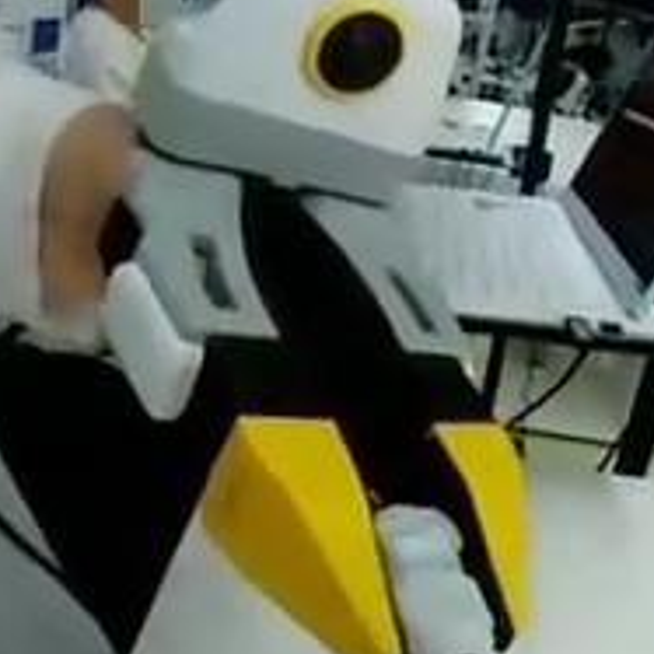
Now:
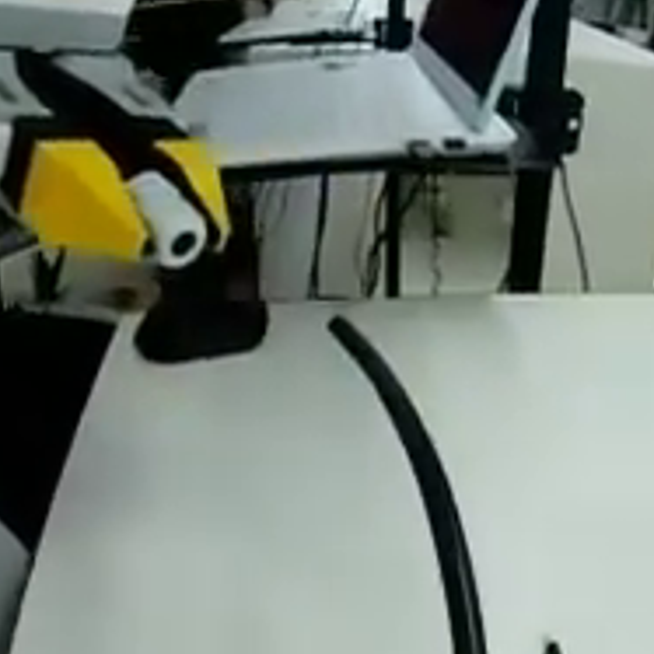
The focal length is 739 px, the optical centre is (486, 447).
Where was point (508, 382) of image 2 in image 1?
[617, 563]
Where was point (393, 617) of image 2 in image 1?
out of view
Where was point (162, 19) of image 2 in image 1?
hidden
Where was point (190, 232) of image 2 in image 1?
moved
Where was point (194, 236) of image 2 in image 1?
moved
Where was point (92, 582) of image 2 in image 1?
out of view
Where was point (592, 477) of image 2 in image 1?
out of view
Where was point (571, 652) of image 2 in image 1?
out of view
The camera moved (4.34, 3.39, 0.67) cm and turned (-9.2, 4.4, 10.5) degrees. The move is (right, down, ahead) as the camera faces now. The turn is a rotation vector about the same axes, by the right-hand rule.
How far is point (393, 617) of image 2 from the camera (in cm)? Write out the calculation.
In image 1: out of view, so can't triangulate
Depth by eye ≈ 34.1 cm
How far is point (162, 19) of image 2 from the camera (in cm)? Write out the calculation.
In image 1: hidden, so can't triangulate
Depth by eye ≈ 172.4 cm
